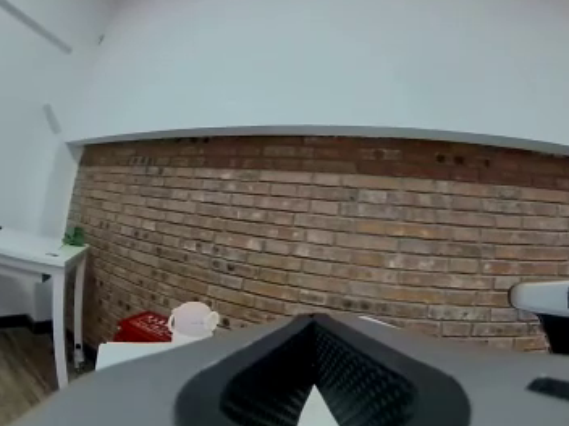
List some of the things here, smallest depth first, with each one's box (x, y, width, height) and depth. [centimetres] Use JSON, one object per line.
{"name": "white table", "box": [95, 342, 94, 29], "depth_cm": 32.4}
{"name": "red plastic basket", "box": [113, 311, 58, 31], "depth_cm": 85.4}

